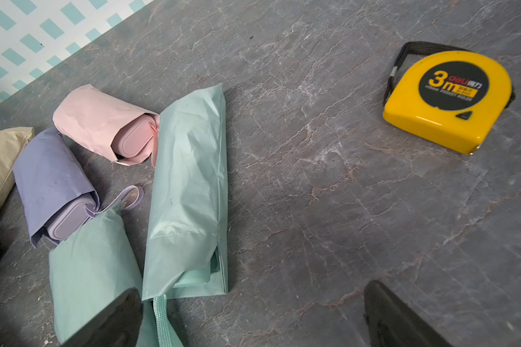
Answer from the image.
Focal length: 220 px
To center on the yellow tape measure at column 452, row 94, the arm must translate right.
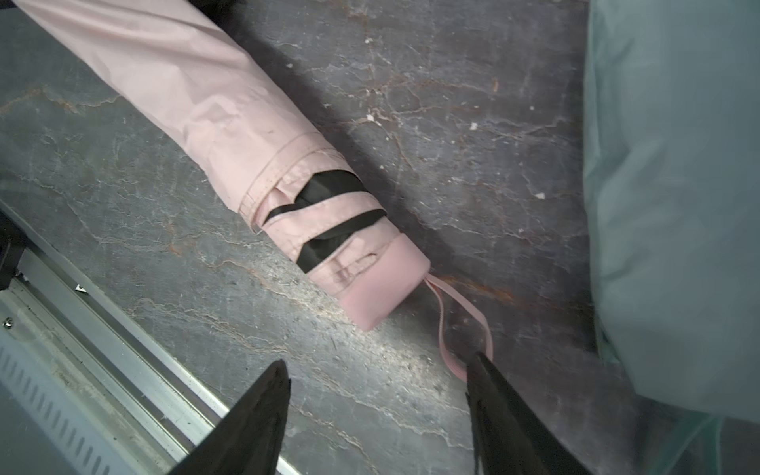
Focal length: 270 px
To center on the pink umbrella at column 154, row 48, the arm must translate left.
